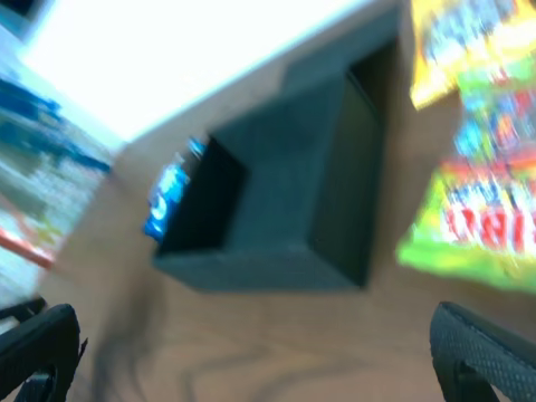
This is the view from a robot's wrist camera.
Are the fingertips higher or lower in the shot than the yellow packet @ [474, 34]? In the shot, the fingertips appear lower than the yellow packet @ [474, 34].
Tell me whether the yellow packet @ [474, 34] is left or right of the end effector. Right, that's it.
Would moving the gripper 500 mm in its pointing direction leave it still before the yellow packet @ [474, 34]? Nope.
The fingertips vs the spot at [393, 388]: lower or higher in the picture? In the picture, the fingertips appear higher than the spot at [393, 388].
